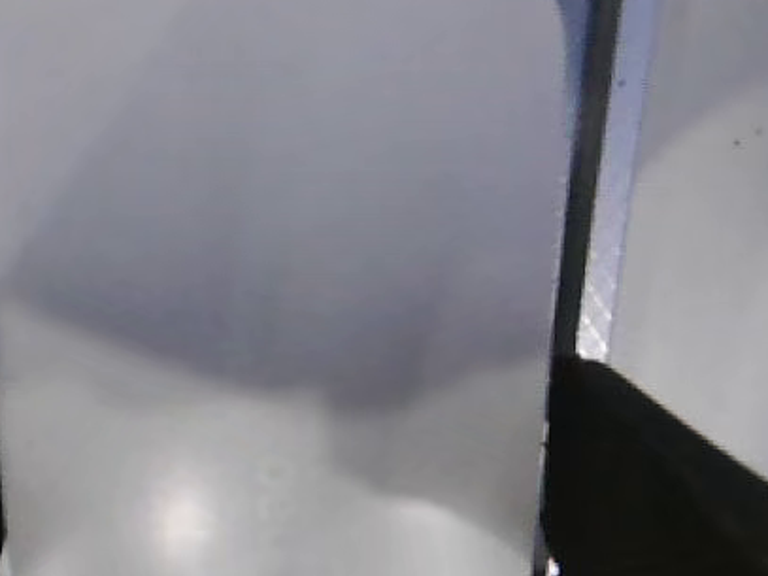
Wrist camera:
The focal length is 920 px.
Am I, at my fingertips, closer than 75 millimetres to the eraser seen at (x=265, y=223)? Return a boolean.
True
